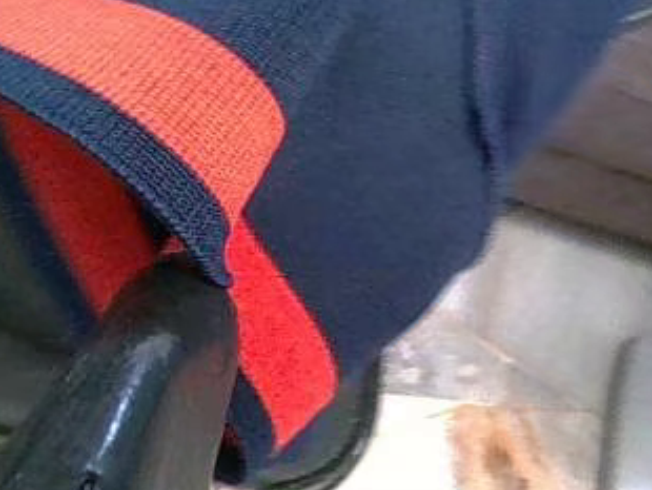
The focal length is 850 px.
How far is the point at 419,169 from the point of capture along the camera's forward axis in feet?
0.471

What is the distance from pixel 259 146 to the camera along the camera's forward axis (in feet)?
0.351

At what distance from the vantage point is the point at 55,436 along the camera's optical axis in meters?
0.065

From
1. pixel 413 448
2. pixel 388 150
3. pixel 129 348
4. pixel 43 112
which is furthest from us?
pixel 413 448

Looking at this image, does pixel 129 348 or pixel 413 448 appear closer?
pixel 129 348

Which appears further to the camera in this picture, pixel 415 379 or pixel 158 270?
pixel 415 379

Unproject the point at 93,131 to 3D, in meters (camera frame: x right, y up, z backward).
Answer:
(-0.026, 0.013, -0.093)

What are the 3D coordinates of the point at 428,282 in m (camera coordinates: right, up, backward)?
(0.018, -0.007, -0.150)

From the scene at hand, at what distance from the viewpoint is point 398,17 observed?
13.4 centimetres

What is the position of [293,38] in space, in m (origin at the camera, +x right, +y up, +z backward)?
(-0.004, 0.028, -0.115)

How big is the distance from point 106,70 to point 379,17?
0.164 feet

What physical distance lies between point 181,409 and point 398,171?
75 millimetres

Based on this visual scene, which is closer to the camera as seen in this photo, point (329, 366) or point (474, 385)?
point (329, 366)

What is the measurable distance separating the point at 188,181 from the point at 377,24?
0.051 m

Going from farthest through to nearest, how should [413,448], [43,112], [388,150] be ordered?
[413,448] > [388,150] > [43,112]

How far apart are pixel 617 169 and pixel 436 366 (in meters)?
0.279

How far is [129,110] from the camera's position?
0.095 metres

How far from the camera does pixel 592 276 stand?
3.421 ft

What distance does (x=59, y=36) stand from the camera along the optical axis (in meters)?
0.103

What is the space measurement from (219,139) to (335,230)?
0.041 meters

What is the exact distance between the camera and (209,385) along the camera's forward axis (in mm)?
85

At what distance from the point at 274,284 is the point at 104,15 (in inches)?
1.91

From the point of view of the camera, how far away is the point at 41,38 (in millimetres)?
103
